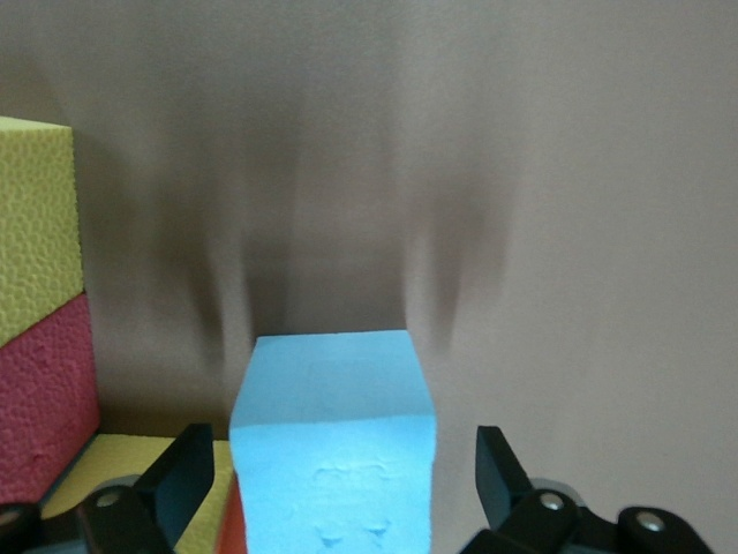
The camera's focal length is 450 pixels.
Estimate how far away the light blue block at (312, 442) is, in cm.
12.4
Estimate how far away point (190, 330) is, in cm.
17.4
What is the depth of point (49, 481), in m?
0.152
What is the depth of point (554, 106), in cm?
15.7
